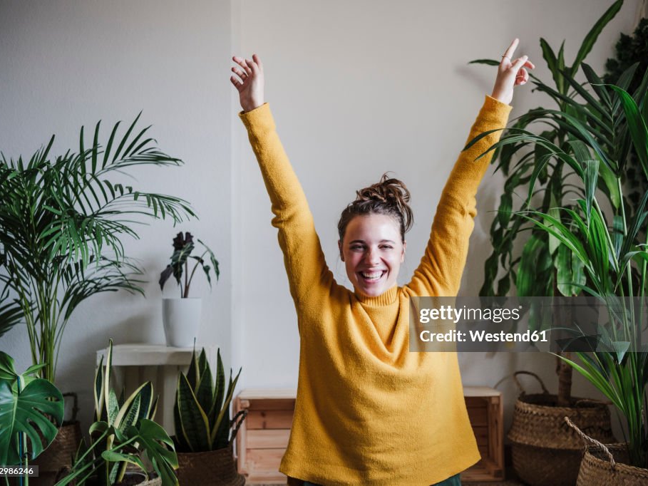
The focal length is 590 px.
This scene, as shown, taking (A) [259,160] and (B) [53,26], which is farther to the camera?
(B) [53,26]

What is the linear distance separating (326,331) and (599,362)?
952 mm

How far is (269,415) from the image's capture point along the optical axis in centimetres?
288

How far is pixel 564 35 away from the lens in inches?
118

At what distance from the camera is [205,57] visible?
2.83 meters

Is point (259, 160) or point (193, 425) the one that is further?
point (193, 425)

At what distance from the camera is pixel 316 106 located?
3012 mm

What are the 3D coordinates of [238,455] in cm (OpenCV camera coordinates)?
(-40, 98, 273)

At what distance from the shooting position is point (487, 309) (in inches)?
113

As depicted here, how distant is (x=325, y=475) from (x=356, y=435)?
0.12 m

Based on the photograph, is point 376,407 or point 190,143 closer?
point 376,407

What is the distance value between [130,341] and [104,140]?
3.14 feet

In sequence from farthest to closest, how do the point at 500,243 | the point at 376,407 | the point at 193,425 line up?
the point at 500,243 → the point at 193,425 → the point at 376,407

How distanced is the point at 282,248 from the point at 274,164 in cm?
21

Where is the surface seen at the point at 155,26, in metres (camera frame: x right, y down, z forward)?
(-0.81, -1.04, 2.84)

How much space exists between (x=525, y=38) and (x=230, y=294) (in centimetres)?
198

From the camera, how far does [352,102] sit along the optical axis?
3.01 metres

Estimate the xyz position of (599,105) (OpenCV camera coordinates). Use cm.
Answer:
(85, -42, 179)

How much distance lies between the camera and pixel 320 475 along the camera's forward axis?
4.27ft

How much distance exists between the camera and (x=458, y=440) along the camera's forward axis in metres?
1.38

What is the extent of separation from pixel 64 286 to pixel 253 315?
2.92 ft

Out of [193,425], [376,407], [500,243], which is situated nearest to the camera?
[376,407]

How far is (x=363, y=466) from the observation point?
1282 mm
